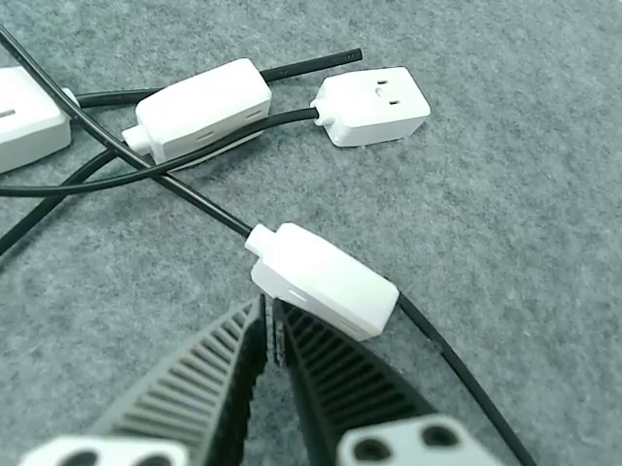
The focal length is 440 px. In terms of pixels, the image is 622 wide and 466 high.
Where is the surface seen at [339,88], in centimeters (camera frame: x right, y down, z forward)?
(1.4, -6.5, 19.5)

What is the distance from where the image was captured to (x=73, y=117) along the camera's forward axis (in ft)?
0.53

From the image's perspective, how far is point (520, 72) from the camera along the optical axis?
0.27 meters

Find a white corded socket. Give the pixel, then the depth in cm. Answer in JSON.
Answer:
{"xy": [327, 282], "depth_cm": 15.2}

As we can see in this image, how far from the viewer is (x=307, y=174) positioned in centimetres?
20.0

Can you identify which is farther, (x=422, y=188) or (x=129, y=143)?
(x=422, y=188)

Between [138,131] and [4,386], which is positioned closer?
[4,386]

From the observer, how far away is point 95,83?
185 mm

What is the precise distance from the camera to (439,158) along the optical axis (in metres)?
0.23

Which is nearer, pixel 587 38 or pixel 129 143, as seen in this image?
pixel 129 143

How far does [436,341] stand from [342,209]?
2.78 inches

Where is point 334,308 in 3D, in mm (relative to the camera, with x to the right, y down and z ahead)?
(9, 25, 151)

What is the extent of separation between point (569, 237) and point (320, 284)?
162mm

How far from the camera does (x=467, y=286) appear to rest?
0.21 m

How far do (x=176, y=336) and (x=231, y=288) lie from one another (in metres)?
0.03

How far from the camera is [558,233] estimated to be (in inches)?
9.29

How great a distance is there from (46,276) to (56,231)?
0.055 ft

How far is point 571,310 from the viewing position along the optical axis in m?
0.22
